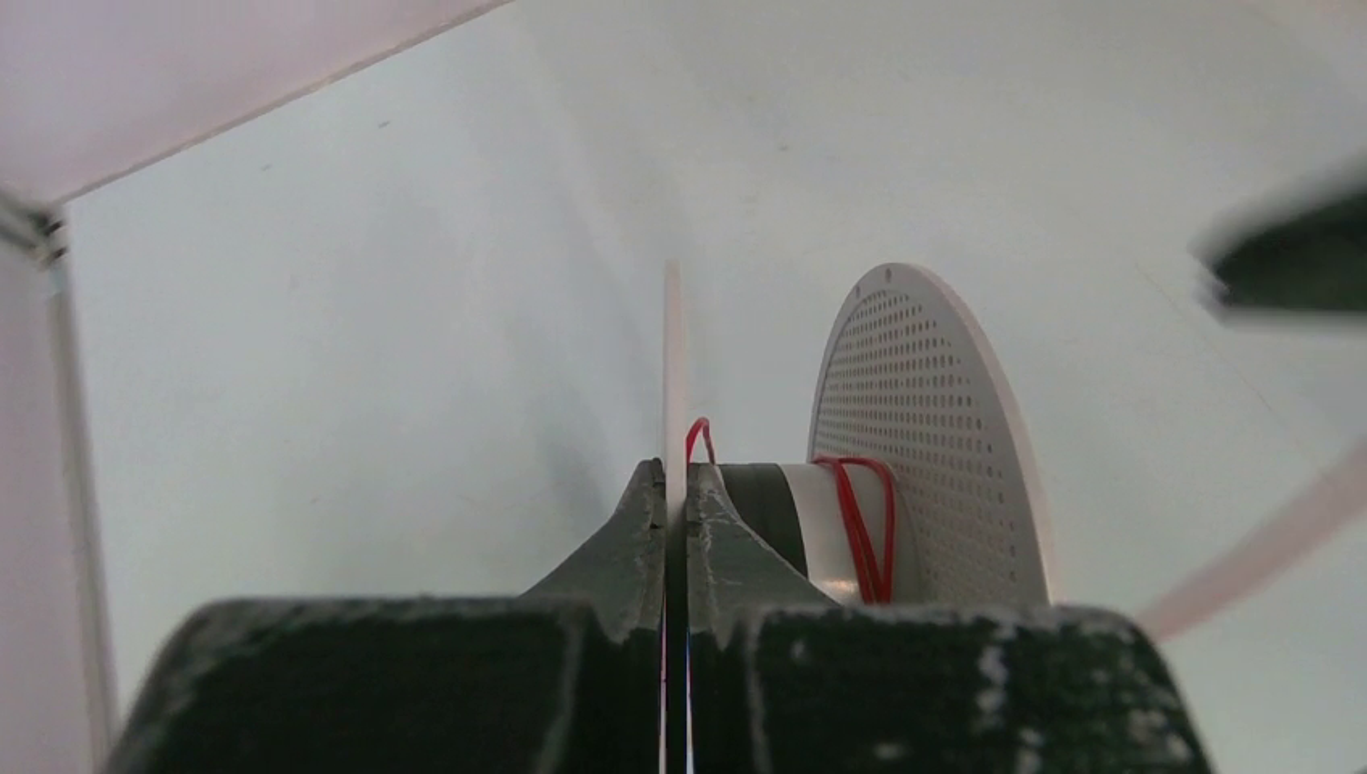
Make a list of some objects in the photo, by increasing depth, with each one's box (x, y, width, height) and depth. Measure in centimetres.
- red wire: [814, 456, 82, 147], 16.5 cm
- perforated beige disc: [809, 264, 240, 339], 17.4 cm

